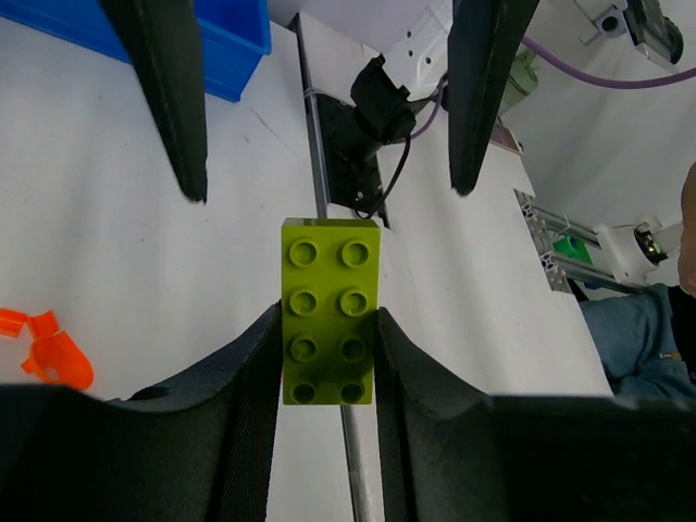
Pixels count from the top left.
The surface at (175, 330) lies at roughly 14.3 inches from the camera.
The brick at pixel (330, 310) lies at roughly 5.4 inches from the camera.
The surface at (84, 330) lies at roughly 12.7 inches from the camera.
The surface at (238, 209) lies at roughly 18.1 inches from the camera.
The surface at (297, 38) lies at roughly 26.8 inches from the camera.
The surface at (206, 52) lies at roughly 18.1 inches from the camera.
In camera coordinates, the surface at (556, 169) has a depth of 53.1 inches.
The picture puts the surface at (609, 288) at a depth of 37.5 inches.
